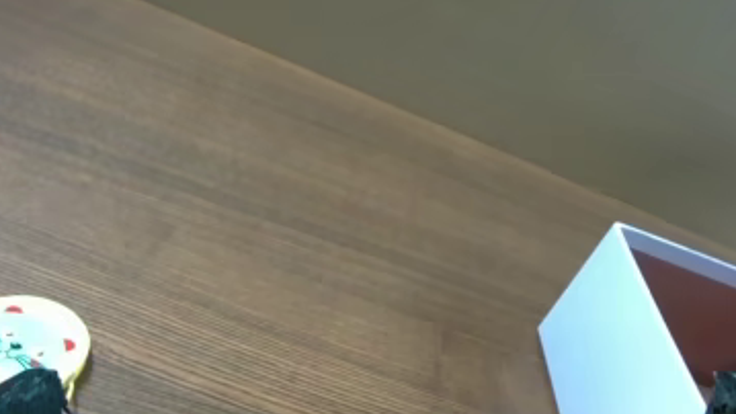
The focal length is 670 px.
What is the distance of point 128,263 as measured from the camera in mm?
339

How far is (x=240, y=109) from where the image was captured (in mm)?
505

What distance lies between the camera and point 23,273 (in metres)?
0.31

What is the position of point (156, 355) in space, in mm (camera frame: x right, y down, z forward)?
(-93, 65, 302)

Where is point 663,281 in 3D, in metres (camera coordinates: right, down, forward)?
(0.177, 0.045, 0.394)

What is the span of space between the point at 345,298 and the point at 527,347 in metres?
0.12

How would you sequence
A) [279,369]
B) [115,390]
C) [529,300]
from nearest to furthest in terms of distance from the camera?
1. [115,390]
2. [279,369]
3. [529,300]

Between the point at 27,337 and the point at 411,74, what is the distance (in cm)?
41.8

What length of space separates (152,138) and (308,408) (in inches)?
8.42

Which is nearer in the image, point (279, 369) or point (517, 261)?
point (279, 369)

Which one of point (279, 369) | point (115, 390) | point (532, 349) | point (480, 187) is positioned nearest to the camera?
point (115, 390)

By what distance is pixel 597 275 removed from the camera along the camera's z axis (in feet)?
1.23

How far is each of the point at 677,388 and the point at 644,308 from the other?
4.9 centimetres

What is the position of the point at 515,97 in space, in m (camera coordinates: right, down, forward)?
(0.138, -0.102, 0.610)

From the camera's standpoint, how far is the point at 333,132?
532 millimetres

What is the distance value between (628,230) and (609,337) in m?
0.06

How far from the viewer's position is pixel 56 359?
0.27m

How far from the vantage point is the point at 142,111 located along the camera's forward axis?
45.2 centimetres

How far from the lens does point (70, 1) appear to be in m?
0.54

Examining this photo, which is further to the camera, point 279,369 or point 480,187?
point 480,187

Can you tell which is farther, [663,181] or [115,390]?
[663,181]

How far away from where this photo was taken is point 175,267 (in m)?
0.35

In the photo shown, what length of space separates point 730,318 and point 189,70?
0.42m
